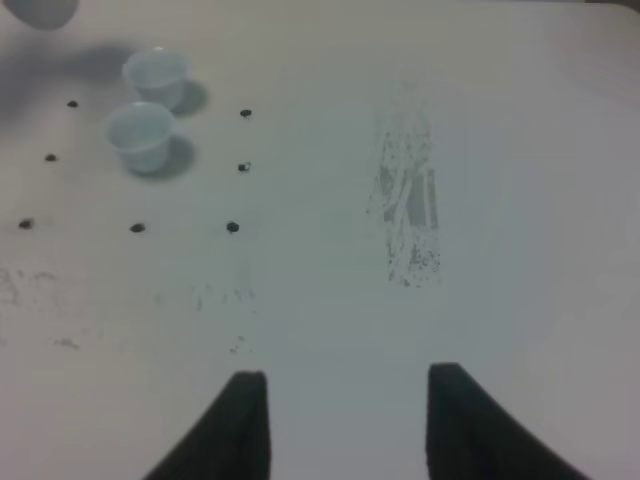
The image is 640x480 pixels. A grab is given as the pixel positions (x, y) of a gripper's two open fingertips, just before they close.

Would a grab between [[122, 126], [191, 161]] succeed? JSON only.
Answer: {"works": true}

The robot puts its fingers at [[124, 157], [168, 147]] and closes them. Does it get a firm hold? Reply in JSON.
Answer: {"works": false, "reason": "too_narrow"}

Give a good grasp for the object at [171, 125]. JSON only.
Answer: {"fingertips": [[97, 163], [193, 141]]}

